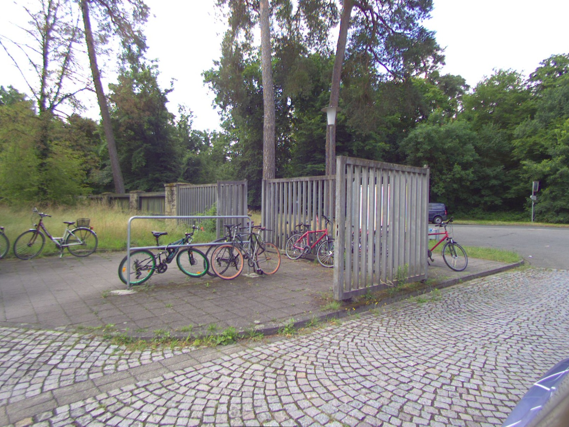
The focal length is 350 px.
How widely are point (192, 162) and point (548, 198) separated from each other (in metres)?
40.5

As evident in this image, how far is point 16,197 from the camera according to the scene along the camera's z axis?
2270cm

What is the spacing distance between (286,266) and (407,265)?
9.15ft

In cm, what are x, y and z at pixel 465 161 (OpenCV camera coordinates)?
(2218, -614, 4489)

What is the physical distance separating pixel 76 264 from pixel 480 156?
44.5 metres

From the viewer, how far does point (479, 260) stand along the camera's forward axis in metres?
10.7

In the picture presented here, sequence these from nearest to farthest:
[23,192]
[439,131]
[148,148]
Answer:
1. [23,192]
2. [439,131]
3. [148,148]

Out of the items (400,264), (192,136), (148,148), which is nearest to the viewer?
(400,264)

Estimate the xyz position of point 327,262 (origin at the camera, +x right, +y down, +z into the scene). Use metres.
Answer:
(1.06, 1.17, 8.97)

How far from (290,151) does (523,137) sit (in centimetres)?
2523

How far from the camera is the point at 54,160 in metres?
23.4

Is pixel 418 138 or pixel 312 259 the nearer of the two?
pixel 312 259

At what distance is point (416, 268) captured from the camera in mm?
6901

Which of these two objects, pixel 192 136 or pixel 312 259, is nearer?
pixel 312 259

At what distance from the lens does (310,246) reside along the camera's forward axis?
914 centimetres

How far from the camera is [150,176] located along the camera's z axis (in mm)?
44868

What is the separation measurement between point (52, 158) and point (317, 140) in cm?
2697

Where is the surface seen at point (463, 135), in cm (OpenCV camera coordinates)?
(2055, -874, 4212)

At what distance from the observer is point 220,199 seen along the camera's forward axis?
11.3 m

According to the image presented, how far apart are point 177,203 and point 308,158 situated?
89.5ft

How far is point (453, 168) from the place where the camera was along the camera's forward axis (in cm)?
4653

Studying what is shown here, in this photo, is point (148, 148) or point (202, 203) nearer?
point (202, 203)

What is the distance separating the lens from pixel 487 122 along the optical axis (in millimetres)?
47225
